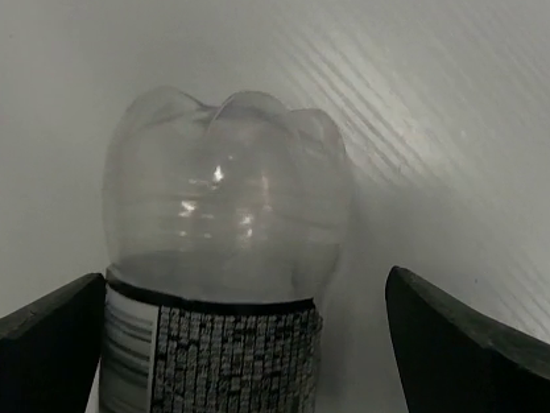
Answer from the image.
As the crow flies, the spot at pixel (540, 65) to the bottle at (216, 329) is 11.2 centimeters.
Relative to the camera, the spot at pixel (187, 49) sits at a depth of 17.0 centimeters.
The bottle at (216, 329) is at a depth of 10.6 centimeters.
